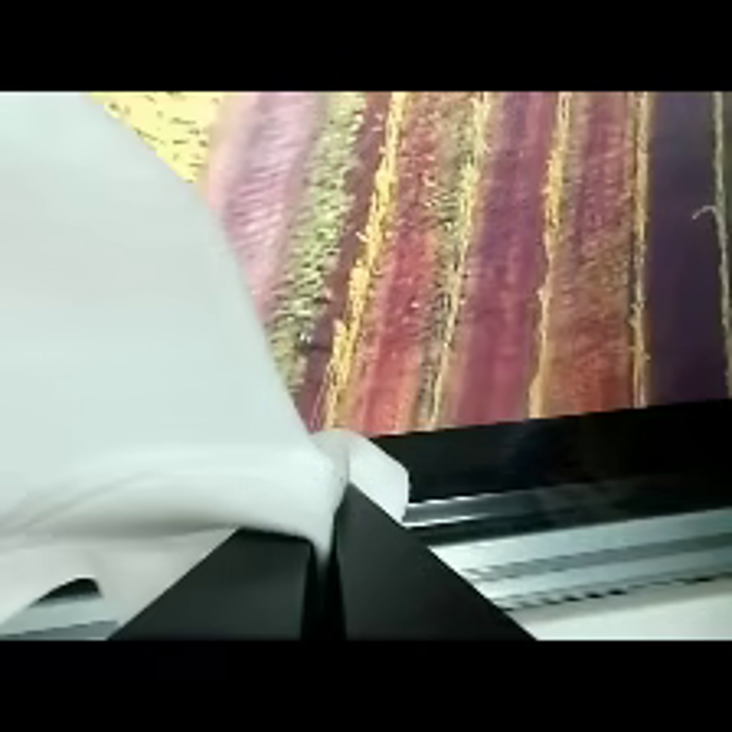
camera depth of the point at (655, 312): 36 centimeters
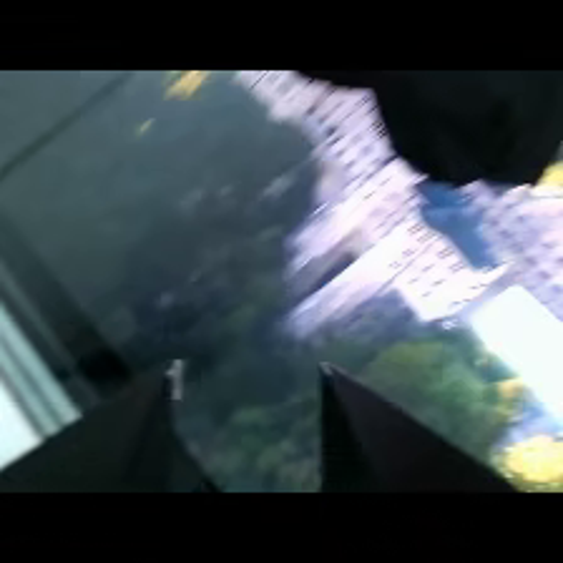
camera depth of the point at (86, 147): 64 centimeters
